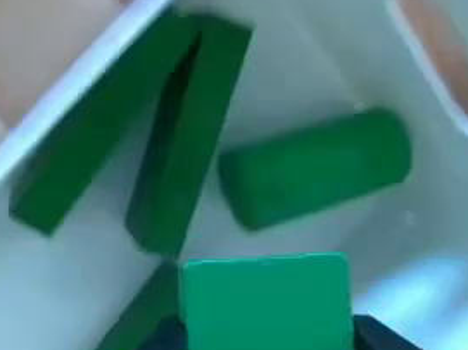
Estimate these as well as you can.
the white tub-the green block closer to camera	The green block
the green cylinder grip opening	0.03 metres
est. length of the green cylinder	0.07 metres
